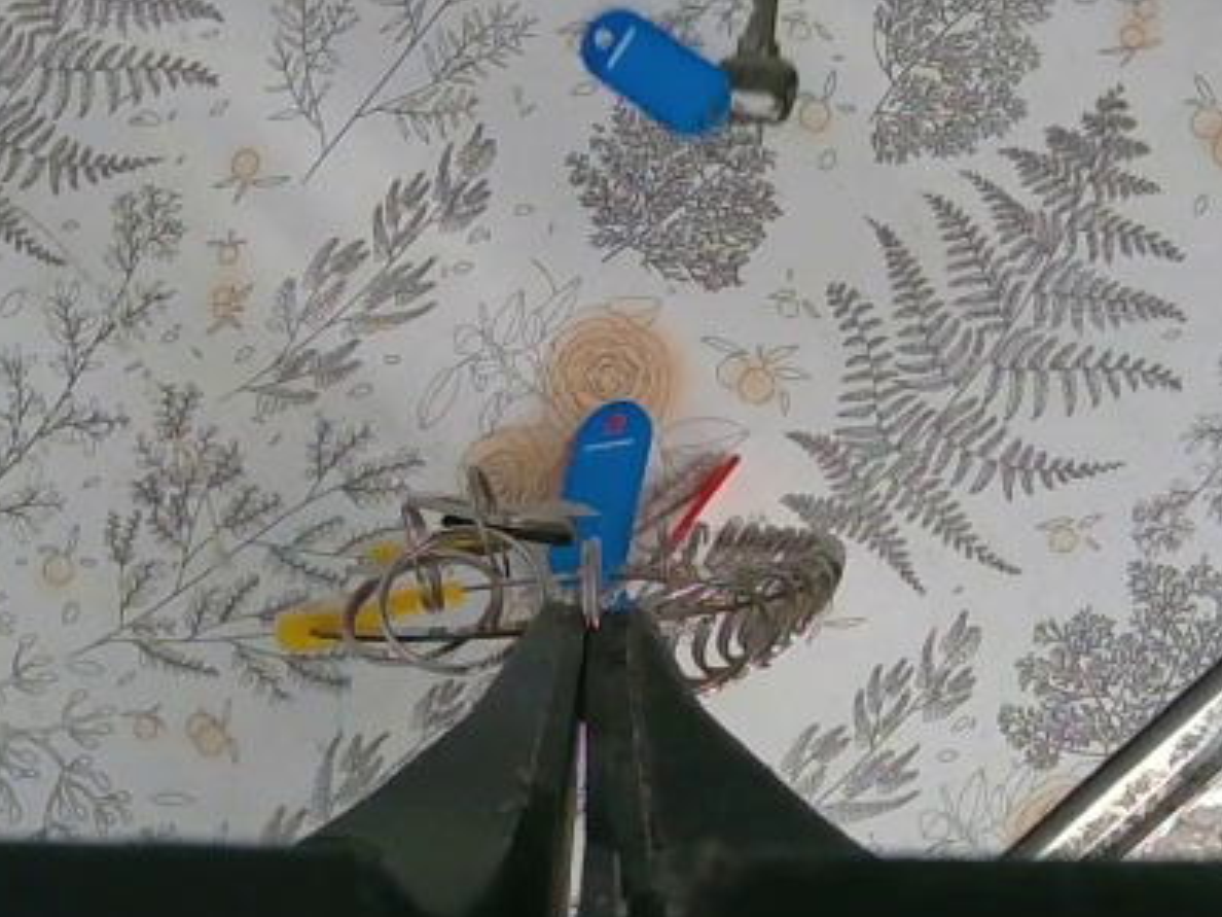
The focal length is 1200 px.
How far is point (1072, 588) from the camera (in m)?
0.35
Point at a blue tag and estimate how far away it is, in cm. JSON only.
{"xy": [634, 50], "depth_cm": 34.7}
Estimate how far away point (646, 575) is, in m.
0.34
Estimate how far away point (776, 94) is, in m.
0.35
